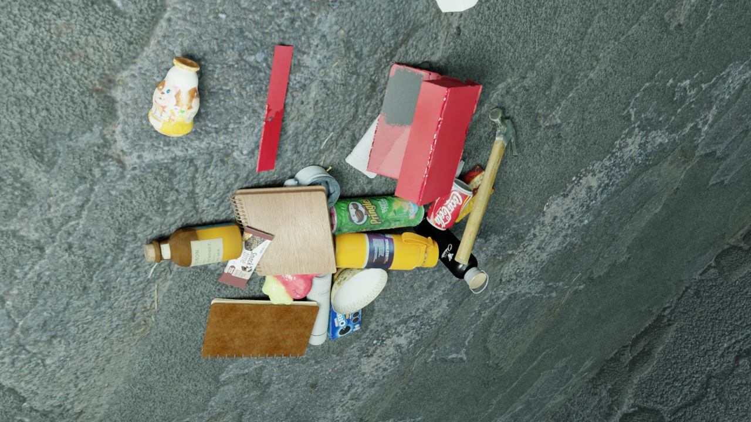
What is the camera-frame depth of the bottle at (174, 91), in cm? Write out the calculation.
Edge pixels: (186, 58), (167, 135)
Actual size across the line of sight: about 11.5 cm
Size in pixels = sqrt((186 - 167)^2 + (135 - 58)^2) = 79 px
Focal length: about 540 px
Depth = focal length * actual size / size in pixels = 540 * 11.5 / 79 = 78.6 cm
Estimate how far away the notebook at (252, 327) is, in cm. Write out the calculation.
Edge pixels: (206, 326), (312, 330)
Actual size across the line of sight: about 22.7 cm
Size in pixels = sqrt((312 - 206)^2 + (330 - 326)^2) = 106 px
Depth = focal length * actual size / size in pixels = 540 * 22.7 / 106 = 115.6 cm
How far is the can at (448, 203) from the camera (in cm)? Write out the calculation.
Edge pixels: (464, 182), (433, 226)
Actual size across the line of sight: about 11.6 cm
Size in pixels = sqrt((464 - 433)^2 + (226 - 182)^2) = 54 px
Depth = focal length * actual size / size in pixels = 540 * 11.6 / 54 = 116.0 cm
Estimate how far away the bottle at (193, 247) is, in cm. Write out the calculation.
Edge pixels: (144, 252), (241, 240)
Actual size across the line of sight: about 17.1 cm
Size in pixels = sqrt((241 - 144)^2 + (252 - 240)^2) = 98 px
Depth = focal length * actual size / size in pixels = 540 * 17.1 / 98 = 94.2 cm
